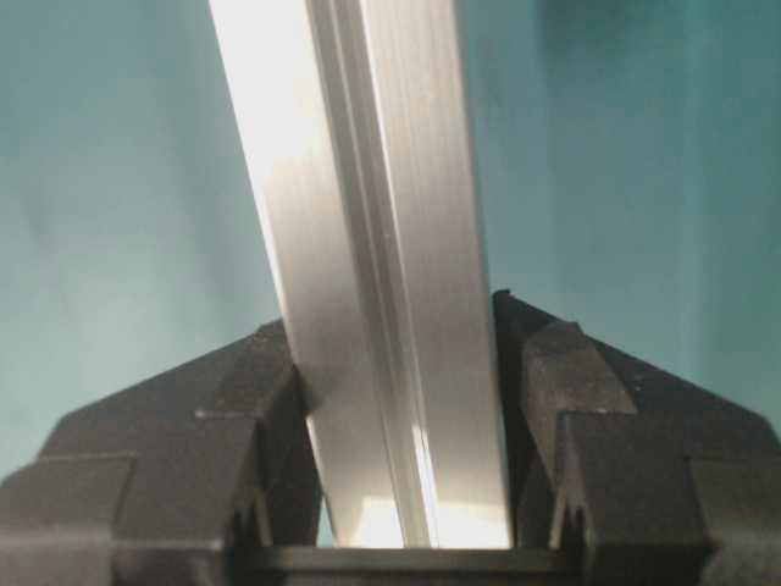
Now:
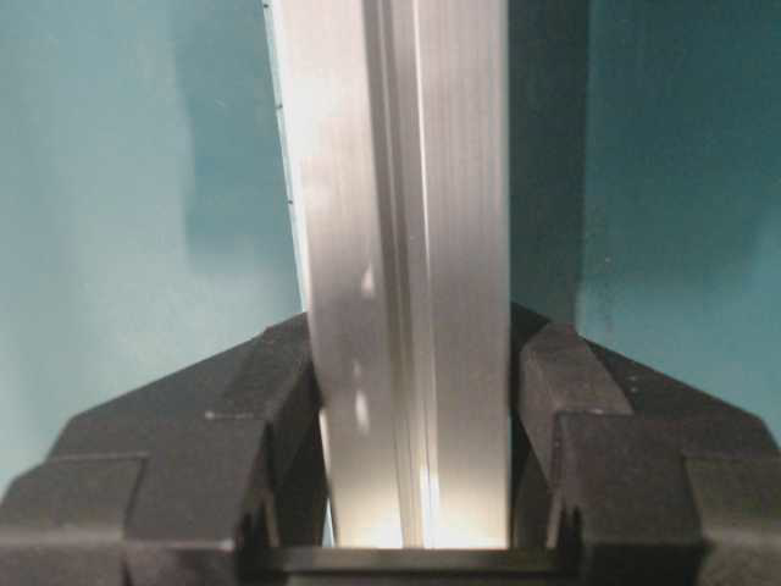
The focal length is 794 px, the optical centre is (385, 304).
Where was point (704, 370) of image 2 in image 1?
[564, 130]
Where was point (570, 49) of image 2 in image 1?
out of view
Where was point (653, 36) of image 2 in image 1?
out of view
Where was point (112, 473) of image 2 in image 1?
on the gripper
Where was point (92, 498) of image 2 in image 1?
on the gripper
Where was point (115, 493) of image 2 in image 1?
on the gripper
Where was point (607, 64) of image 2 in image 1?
out of view
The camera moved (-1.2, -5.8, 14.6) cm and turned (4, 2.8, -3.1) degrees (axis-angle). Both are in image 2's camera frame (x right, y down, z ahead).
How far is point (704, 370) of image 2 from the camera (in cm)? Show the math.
In image 1: (564, 130)
Lens distortion: small
Without the rotation = (564, 130) rotated by (-4, -2.8, 3.1) degrees = (529, 197)
Disparity in x = 529 - 704 = -175 px
Pixels from centre = 529 - 385 = 144 px
Depth = (focal length × move right - pixels from centre × move ahead) / disparity = (794 × (-1.2) - 144 × 14.6) / (-175) = (-952.8 - 2102.4) / (-175) = -3055.2 / (-175) = 17.5 cm
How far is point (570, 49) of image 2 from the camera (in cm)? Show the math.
In image 1: out of view, so can't triangulate
Depth ≈ 15.0 cm
